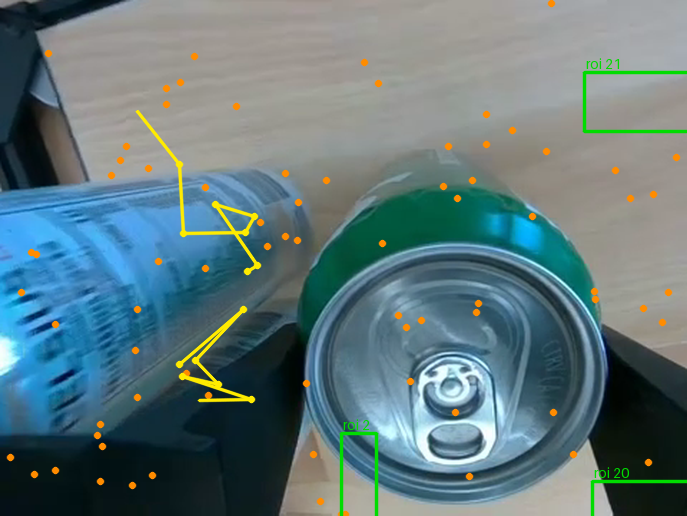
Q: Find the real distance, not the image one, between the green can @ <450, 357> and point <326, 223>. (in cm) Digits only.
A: 14.3
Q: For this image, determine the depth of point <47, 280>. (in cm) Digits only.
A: 8.3
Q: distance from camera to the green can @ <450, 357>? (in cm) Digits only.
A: 7.9
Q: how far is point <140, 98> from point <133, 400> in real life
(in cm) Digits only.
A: 17.0
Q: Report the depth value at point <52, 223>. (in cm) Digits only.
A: 9.3
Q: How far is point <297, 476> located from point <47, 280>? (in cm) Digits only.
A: 26.8
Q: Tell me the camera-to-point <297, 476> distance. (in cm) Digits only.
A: 31.0
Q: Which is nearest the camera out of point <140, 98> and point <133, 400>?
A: point <133, 400>
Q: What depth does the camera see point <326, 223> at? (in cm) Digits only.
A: 21.5
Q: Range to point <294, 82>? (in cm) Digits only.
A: 20.4
